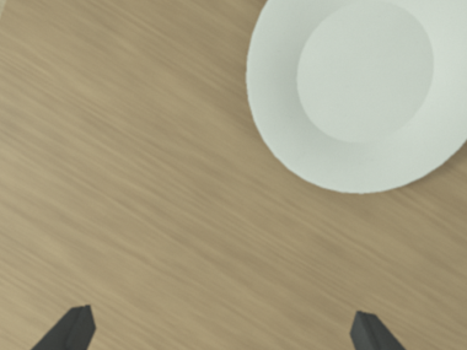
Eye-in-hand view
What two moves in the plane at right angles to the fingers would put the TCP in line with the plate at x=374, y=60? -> Right: 4.3 in and up: 2.4 in
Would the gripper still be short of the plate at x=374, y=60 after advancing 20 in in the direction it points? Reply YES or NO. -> NO
